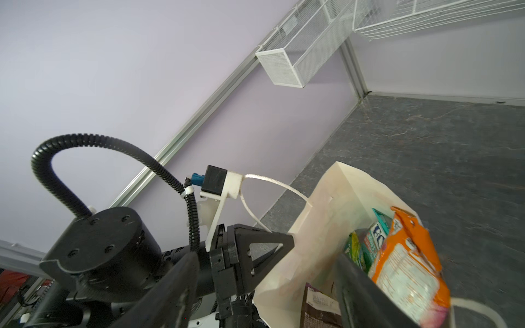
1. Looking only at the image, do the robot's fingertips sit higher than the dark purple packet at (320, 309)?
Yes.
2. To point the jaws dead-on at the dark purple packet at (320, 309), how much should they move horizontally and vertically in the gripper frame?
Right 3.1 inches / down 8.1 inches.
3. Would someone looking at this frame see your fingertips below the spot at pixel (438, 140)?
Yes.
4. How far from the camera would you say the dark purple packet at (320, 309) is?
10.2 inches.
